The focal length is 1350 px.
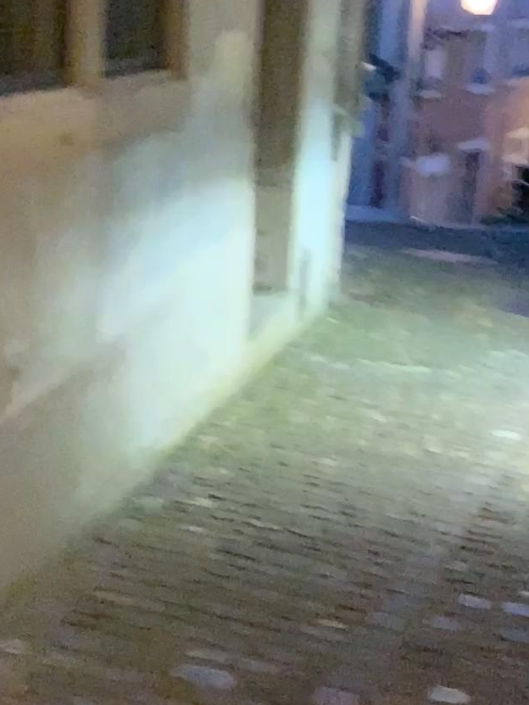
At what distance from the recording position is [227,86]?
462 centimetres

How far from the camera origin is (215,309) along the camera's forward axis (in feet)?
15.6

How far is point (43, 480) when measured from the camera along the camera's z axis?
3.07 meters

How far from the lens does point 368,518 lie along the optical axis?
3.68 m

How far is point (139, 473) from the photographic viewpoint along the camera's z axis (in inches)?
153

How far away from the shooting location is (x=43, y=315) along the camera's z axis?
2975 mm

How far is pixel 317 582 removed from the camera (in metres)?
3.20

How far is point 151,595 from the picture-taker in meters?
3.04
